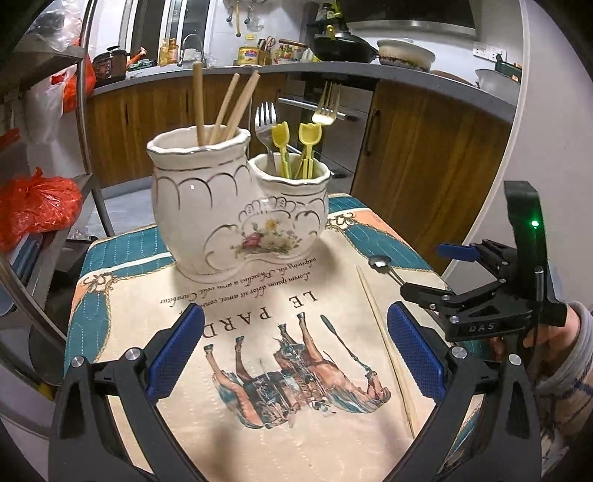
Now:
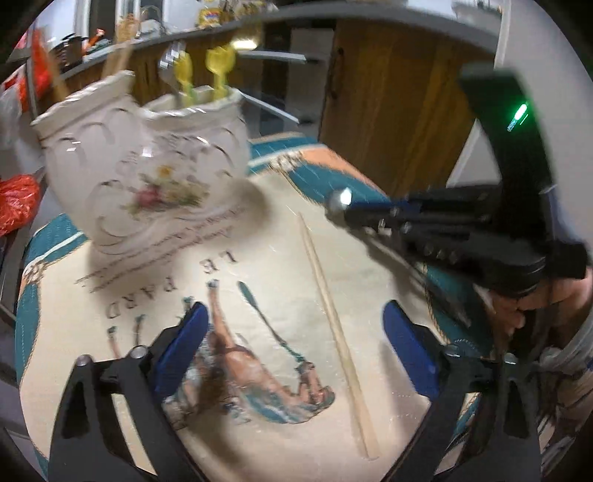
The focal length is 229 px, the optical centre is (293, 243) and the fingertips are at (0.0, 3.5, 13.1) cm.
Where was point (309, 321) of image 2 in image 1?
[372, 343]
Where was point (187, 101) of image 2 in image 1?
[281, 164]
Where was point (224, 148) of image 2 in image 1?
[318, 213]
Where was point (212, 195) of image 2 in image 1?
[299, 247]
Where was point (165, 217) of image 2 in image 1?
[252, 258]
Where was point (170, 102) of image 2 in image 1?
[265, 160]
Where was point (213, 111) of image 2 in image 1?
[315, 184]
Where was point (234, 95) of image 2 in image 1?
[327, 173]
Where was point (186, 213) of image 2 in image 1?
[273, 257]
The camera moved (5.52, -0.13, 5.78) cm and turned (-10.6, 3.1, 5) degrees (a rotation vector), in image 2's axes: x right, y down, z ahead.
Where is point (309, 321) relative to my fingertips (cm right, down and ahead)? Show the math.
In image 1: (372, 343)
Lens distortion: too large to triangulate
Depth by eye ≈ 13.8 cm
Right of the camera ≈ 1.0 cm
Down from the camera ≈ 4.9 cm
Offset = (right, down, depth) - fingertips = (1.0, 4.9, 13.8) - (0.0, 3.5, 13.1) = (1.0, 1.4, 0.7) cm
Between the fingers? maybe
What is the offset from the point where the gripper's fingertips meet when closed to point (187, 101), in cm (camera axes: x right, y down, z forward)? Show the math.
In image 1: (281, 164)
Lens distortion: too large to triangulate
Depth by eye ≈ 15.2 cm
Right of the camera ≈ -9.0 cm
Down from the camera ≈ -12.1 cm
Offset = (right, down, depth) - fingertips = (-9.0, -12.1, 15.2) - (0.0, 3.5, 13.1) = (-9.0, -15.6, 2.1) cm
Between the fingers? no
